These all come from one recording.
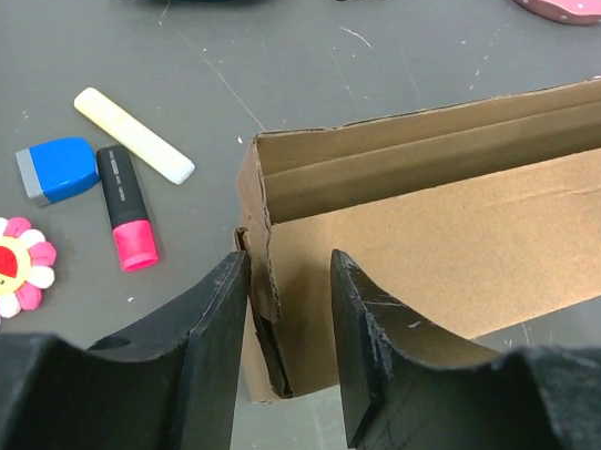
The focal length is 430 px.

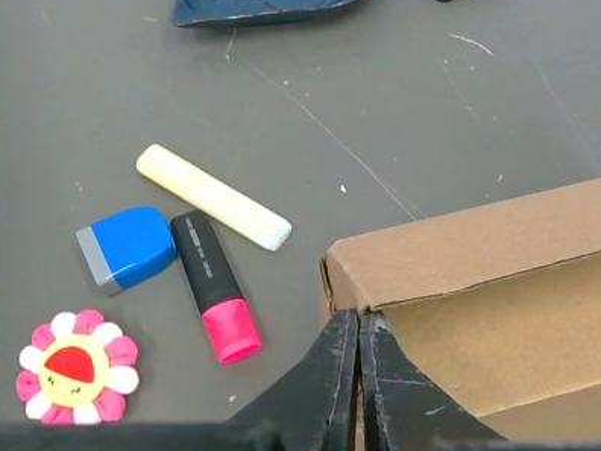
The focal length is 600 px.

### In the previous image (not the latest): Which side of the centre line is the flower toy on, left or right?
left

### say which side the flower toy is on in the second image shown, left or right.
left

